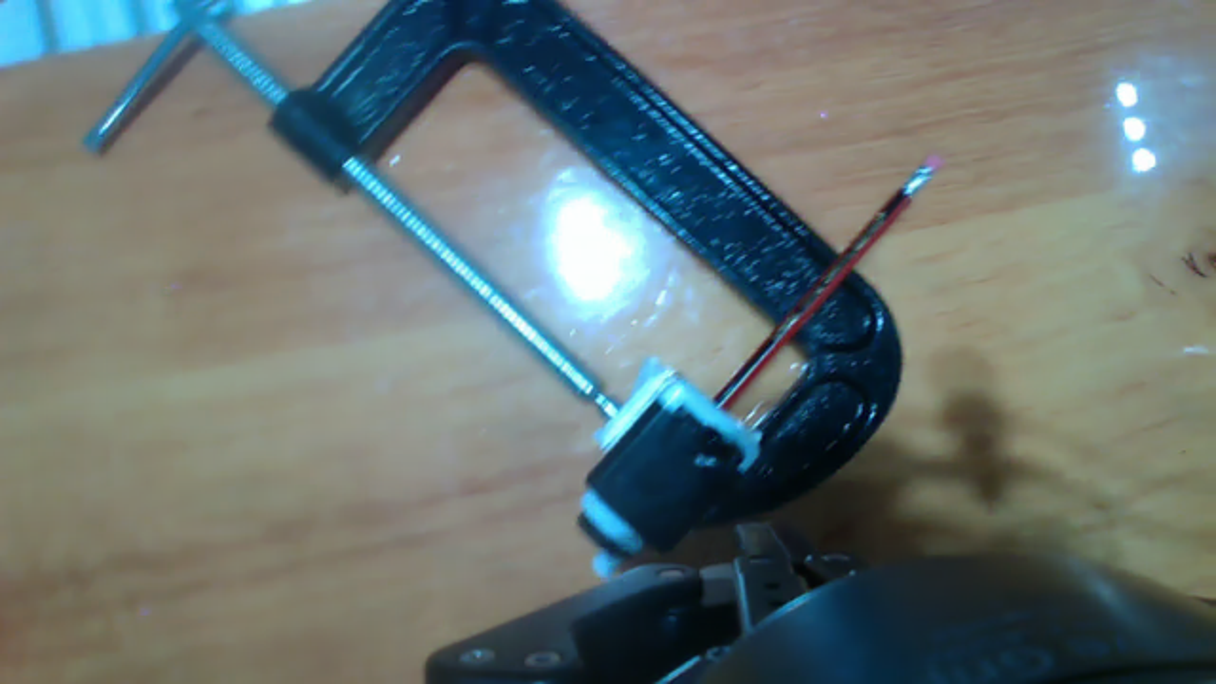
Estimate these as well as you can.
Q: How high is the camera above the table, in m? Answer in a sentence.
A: The camera is at 0.410 meters.
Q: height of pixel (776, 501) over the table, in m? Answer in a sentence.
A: Its height is 0.015 meters.
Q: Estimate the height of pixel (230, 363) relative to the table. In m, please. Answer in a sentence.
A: Its height is 0.000 meters.
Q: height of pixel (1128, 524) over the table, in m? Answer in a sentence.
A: It's 0.000 meters up.
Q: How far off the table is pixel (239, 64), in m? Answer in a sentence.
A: Its height is 0.018 meters.
